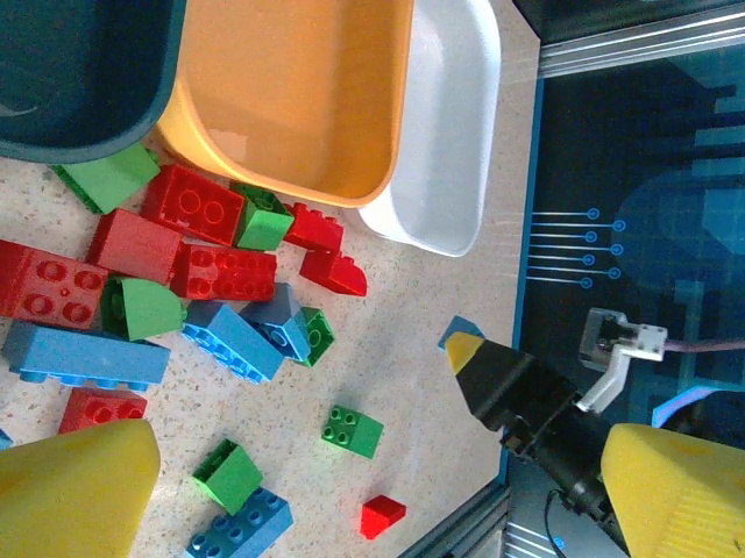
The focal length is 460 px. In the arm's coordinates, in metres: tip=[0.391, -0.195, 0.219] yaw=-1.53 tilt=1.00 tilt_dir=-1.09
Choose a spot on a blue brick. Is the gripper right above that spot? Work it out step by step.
Blue brick: pixel (40, 351)
Where the gripper would land: (55, 333)
Error right in the image ≈ -0.006 m
Error up in the image ≈ -0.007 m
Image right, in the arm's axes = (cos(yaw), sin(yaw)) = (cos(-1.53), sin(-1.53)) = (0.041, -0.999)
Image up, in the arm's axes = (-sin(yaw), cos(yaw)) = (0.999, 0.041)
Move = error right * image right + error up * image up = -0.006 * (0.041, -0.999) + (-0.007) * (0.999, 0.041) = (-0.007, 0.006) m
Goal = tip + move = (0.391, -0.195) + (-0.007, 0.006) = (0.384, -0.189) m
Length of the move = sqrt((-0.007)^2 + 0.006^2) = 0.009 m
Lined up (within 0.02 m)? 0.009 < 0.02, so yes
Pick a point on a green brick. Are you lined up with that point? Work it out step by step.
Green brick: pixel (228, 476)
Where the gripper would land: (55, 333)
Error right in the image ≈ 0.097 m
Error up in the image ≈ -0.115 m
Image right, in the arm's axes = (cos(yaw), sin(yaw)) = (cos(-1.53), sin(-1.53)) = (0.041, -0.999)
Image up, in the arm's axes = (-sin(yaw), cos(yaw)) = (0.999, 0.041)
Move = error right * image right + error up * image up = 0.097 * (0.041, -0.999) + (-0.115) * (0.999, 0.041) = (-0.111, -0.102) m
Goal = tip + move = (0.391, -0.195) + (-0.111, -0.102) = (0.280, -0.297) m
Length of the move = sqrt((-0.111)^2 + (-0.102)^2) = 0.151 m
Lined up (within 0.02 m)? 0.151 >= 0.02, so no
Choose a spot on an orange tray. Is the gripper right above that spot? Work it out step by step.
Orange tray: pixel (285, 104)
Where the gripper would land: (55, 333)
Error right in the image ≈ 0.155 m
Error up in the image ≈ 0.133 m
Image right, in the arm's axes = (cos(yaw), sin(yaw)) = (cos(-1.53), sin(-1.53)) = (0.041, -0.999)
Image up, in the arm's axes = (-sin(yaw), cos(yaw)) = (0.999, 0.041)
Move = error right * image right + error up * image up = 0.155 * (0.041, -0.999) + 0.133 * (0.999, 0.041) = (0.139, -0.149) m
Goal = tip + move = (0.391, -0.195) + (0.139, -0.149) = (0.530, -0.344) m
Length of the move = sqrt(0.139^2 + (-0.149)^2) = 0.204 m
Lined up (within 0.02 m)? 0.204 >= 0.02, so no
